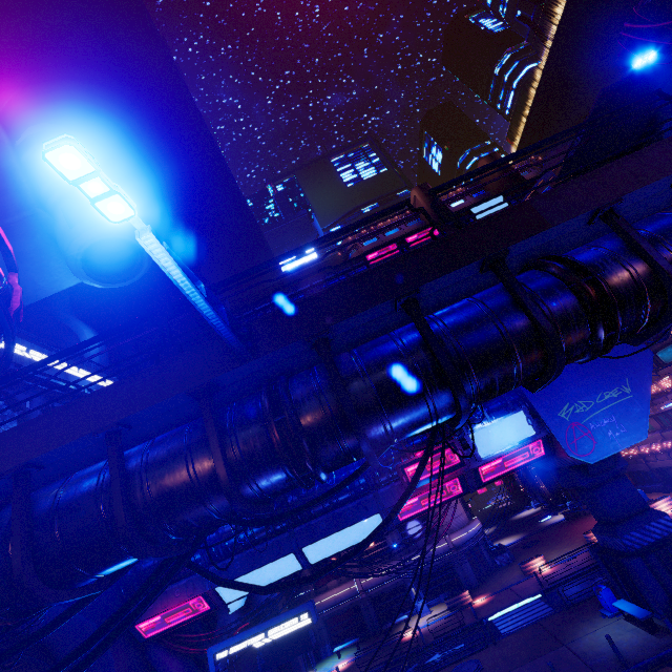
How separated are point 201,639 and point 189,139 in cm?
6173

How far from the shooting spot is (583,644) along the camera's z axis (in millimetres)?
17266

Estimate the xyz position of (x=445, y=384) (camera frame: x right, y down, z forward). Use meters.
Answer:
(1.61, 0.72, 4.94)

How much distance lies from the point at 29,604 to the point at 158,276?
183ft

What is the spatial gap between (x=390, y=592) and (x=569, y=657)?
65.5ft

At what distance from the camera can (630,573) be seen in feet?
57.4

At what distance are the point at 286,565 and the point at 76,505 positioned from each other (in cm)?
1643

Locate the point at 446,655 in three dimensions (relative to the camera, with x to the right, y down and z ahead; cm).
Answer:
(746, 2153, 2262)

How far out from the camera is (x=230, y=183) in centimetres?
6456

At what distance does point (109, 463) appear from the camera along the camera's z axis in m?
4.93

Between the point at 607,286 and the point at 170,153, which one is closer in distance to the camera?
the point at 607,286

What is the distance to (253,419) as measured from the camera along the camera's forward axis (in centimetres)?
504

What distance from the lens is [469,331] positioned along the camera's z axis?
505 cm

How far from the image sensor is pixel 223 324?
4453 millimetres

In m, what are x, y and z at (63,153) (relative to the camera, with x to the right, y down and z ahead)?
(-2.03, -1.36, 2.50)

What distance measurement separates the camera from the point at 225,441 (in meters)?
4.96

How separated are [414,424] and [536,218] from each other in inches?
149

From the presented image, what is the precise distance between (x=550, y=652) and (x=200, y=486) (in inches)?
929

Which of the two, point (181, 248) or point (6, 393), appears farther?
point (181, 248)

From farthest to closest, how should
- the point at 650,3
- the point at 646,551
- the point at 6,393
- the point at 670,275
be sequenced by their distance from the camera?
the point at 6,393
the point at 646,551
the point at 650,3
the point at 670,275

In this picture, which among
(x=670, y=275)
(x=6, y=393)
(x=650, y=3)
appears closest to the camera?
(x=670, y=275)

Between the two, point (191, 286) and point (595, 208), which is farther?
point (595, 208)

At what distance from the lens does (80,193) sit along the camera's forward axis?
2642 centimetres
